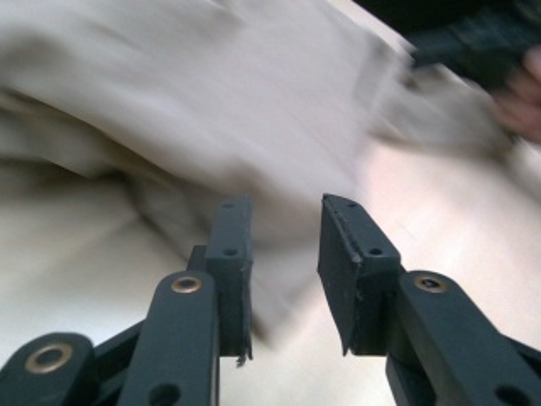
Question: For this image, determine the depth of the surface at (x=131, y=222).
A: 7 in B: 4 in
Answer: A

Question: What's the depth to the surface at (x=406, y=320)?
A: 3 in B: 2 in
Answer: A

Question: Kindly provide the distance between the surface at (x=396, y=134) and the surface at (x=518, y=181).
A: 13 in B: 6 in
Answer: B

